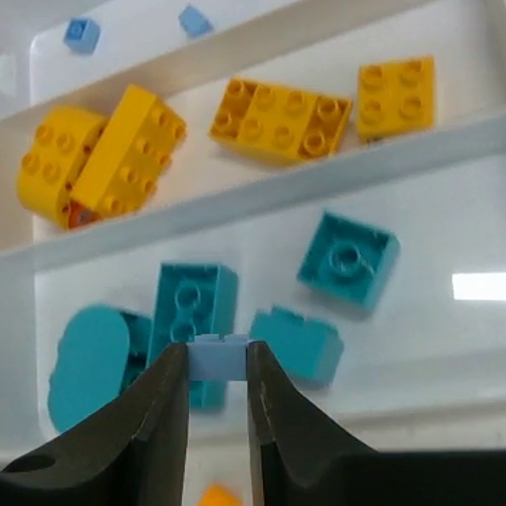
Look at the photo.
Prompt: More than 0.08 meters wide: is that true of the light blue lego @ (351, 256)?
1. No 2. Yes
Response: 1.

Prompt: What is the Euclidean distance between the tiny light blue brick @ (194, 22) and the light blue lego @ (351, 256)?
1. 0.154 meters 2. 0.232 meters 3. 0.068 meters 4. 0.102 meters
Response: 1.

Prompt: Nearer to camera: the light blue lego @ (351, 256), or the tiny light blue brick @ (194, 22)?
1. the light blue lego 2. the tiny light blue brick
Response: 1.

